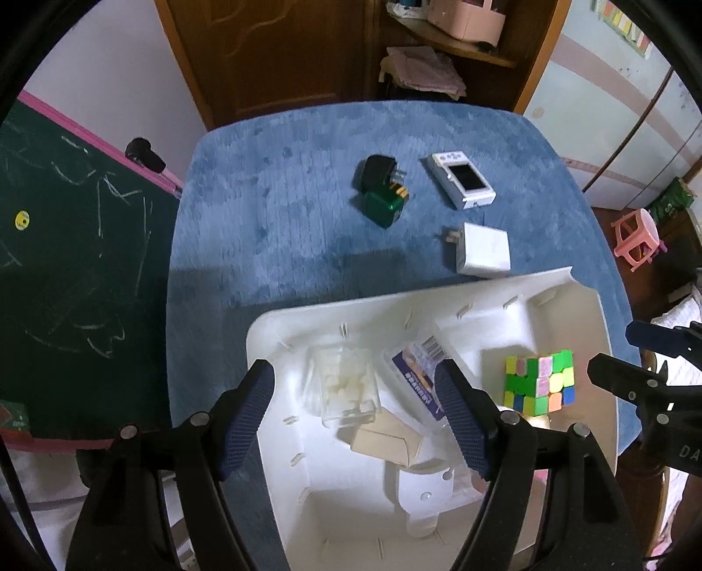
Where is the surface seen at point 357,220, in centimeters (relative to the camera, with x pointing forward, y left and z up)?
(29.6, -0.7, 8.2)

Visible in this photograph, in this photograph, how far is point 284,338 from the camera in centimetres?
21.9

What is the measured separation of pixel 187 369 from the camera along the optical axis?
24.2 centimetres

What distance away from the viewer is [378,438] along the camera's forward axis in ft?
0.662

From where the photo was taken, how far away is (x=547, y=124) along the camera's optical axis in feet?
2.040

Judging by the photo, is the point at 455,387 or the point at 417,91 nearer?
the point at 455,387

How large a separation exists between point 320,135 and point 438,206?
0.199m

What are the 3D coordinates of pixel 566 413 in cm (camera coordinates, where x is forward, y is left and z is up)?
(21.1, -24.5, -13.6)

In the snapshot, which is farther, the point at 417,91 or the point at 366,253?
the point at 417,91

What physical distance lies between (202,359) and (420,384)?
0.216 meters

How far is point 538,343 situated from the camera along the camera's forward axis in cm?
24.8

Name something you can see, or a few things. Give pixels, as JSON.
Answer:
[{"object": "clear plastic box", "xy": [344, 386]}]

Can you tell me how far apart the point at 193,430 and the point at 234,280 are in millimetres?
230

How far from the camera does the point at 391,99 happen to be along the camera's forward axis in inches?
36.85

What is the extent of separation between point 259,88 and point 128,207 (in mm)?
1049

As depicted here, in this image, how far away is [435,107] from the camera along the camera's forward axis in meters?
0.375

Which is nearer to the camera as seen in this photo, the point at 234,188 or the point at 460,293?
the point at 460,293

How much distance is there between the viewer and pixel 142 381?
1.034ft
